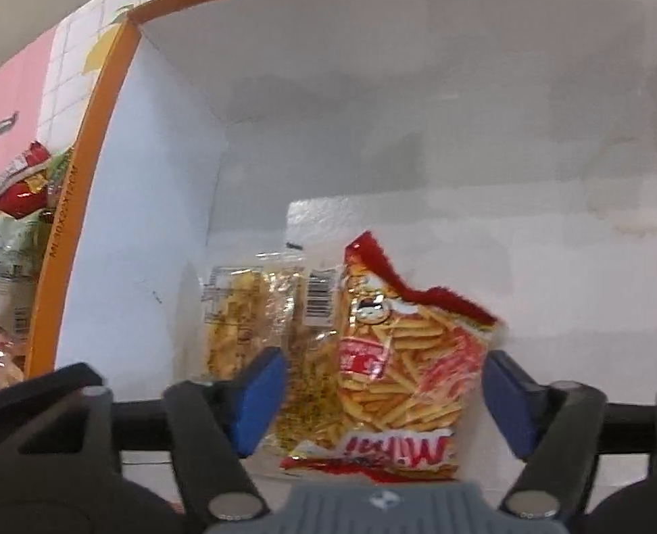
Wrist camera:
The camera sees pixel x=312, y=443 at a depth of 200 mm.
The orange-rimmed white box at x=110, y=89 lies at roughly 217 mm from the camera.
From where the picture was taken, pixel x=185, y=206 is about 279 mm away.
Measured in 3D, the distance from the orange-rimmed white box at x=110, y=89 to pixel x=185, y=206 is 83 mm.
